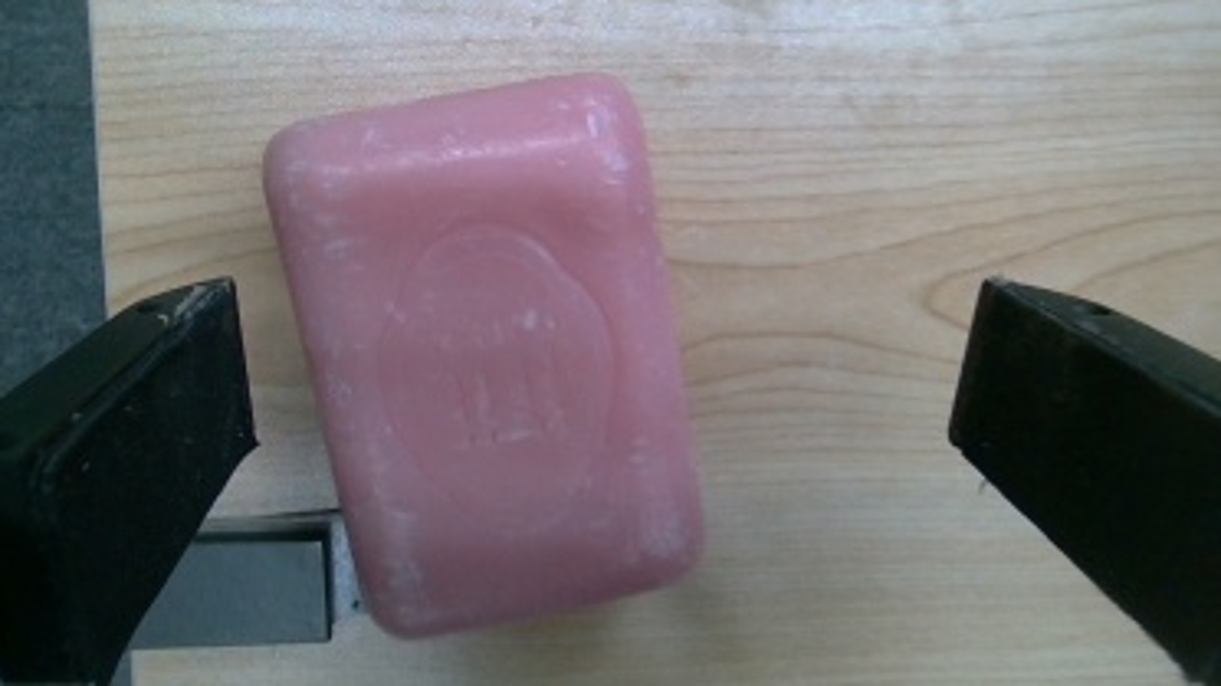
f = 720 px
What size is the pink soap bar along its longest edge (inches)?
2.9in
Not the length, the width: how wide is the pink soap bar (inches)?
1.9in
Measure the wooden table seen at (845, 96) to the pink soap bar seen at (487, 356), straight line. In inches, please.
3.2in
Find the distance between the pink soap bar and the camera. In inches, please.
3.8in
